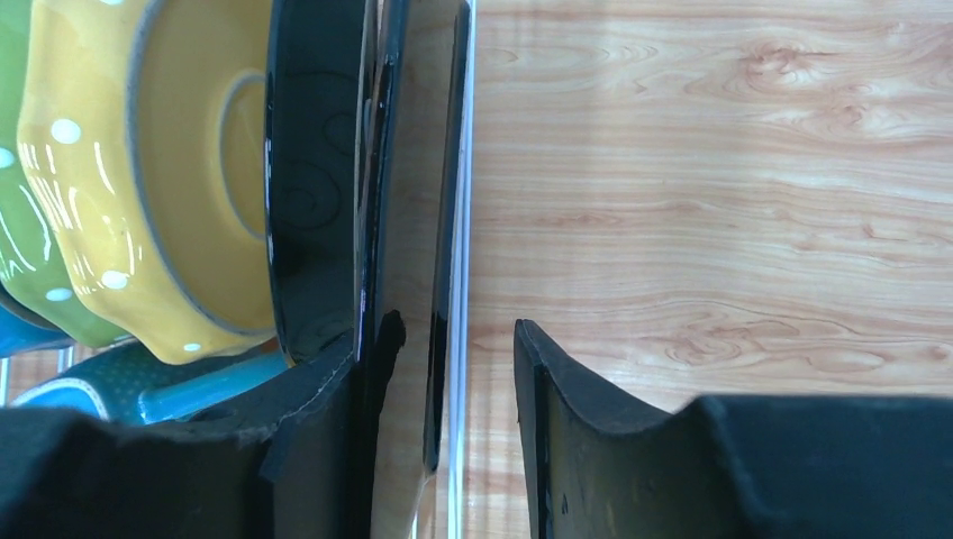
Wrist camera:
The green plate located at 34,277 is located 15.0 cm from the end effector's fingertips.
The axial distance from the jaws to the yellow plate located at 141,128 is 5.4 cm.
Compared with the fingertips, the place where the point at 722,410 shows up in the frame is lower.
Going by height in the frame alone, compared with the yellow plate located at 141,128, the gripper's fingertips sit lower.
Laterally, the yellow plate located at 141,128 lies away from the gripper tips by 10.3 cm left.
